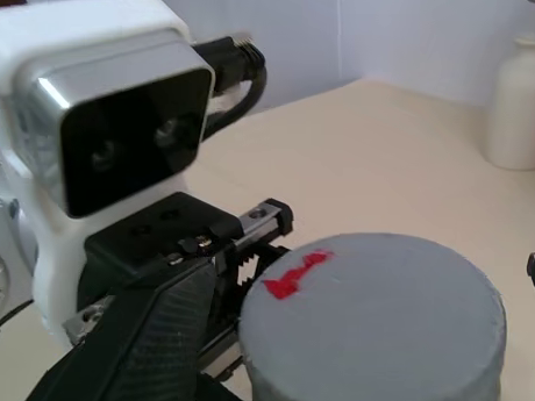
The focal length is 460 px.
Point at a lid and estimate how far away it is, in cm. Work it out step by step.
Pixel: (369, 331)
Edge pixels: (241, 341), (505, 341)
Span in the image = 505 - 241 = 264 px
Real span ≈ 4.5 cm
Depth = focal length · real span / span in the image = 460 · 4.5 / 264 = 7.8 cm
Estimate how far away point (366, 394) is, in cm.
6.9
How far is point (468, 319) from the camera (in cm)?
8.0
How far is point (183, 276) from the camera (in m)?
0.084
